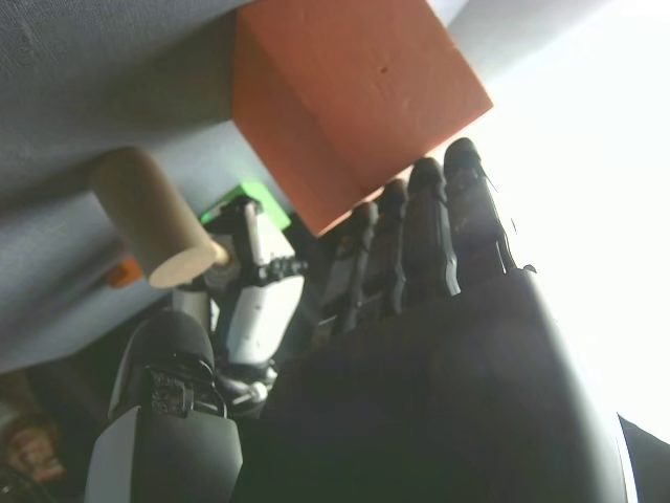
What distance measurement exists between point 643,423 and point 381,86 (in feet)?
3.17

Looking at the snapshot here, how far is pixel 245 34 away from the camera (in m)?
0.17

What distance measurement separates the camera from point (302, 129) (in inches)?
6.97

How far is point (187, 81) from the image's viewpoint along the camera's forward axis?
7.07 inches

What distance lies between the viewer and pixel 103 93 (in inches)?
5.83

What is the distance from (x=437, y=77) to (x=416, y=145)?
0.141ft

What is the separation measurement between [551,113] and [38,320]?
2.369ft

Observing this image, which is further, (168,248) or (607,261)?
(607,261)

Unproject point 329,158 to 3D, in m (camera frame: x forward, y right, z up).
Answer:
(0.174, -0.015, 0.055)

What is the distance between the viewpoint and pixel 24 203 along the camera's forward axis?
17.8 centimetres

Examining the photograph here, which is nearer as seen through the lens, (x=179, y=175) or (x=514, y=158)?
(x=179, y=175)

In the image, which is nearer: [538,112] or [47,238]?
[47,238]

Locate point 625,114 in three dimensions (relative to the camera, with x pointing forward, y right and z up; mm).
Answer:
(487, 384, 220)

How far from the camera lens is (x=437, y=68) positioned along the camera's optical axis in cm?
18.6

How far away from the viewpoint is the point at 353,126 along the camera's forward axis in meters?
0.17

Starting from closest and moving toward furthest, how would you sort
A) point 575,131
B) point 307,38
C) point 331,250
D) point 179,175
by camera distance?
1. point 307,38
2. point 179,175
3. point 575,131
4. point 331,250

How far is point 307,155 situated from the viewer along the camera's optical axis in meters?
0.19

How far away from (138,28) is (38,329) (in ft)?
1.35

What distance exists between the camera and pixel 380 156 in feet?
0.56

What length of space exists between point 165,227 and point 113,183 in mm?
39

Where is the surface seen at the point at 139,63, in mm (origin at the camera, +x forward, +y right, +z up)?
(147, -95, 89)

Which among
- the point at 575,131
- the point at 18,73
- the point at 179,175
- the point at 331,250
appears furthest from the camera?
the point at 331,250
